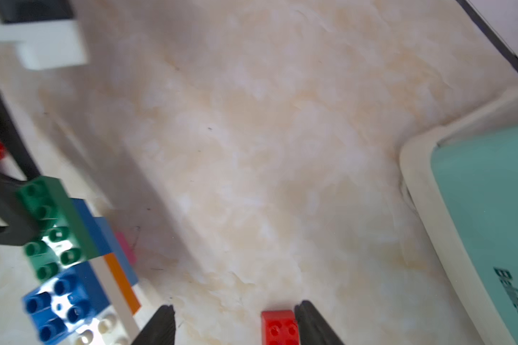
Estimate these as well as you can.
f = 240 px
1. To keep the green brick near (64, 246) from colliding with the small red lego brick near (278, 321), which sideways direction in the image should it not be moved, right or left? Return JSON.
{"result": "right"}
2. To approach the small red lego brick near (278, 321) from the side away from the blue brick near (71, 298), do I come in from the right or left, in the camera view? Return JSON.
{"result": "right"}
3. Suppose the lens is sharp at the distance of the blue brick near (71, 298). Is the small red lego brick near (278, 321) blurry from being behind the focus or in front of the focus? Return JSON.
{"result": "behind the focus"}
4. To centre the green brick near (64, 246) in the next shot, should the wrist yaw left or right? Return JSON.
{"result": "left"}
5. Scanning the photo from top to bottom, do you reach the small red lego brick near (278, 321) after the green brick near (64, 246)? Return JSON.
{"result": "yes"}
